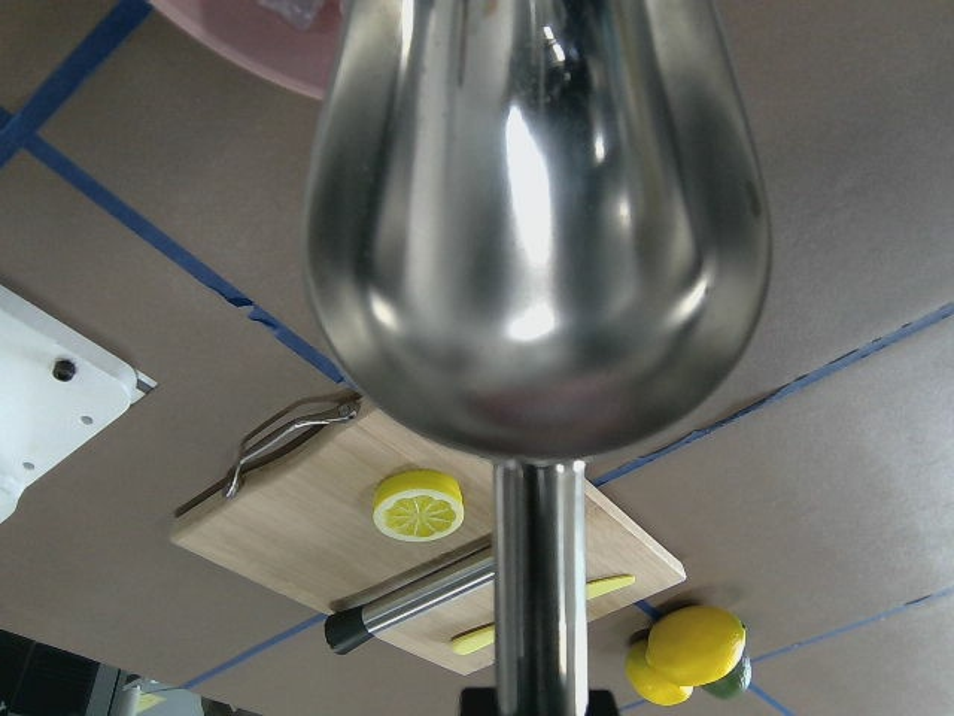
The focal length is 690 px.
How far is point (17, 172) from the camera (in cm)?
30.5
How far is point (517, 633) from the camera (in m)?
0.115
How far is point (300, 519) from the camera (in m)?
0.467
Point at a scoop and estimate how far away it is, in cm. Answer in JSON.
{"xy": [538, 220], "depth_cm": 9.3}
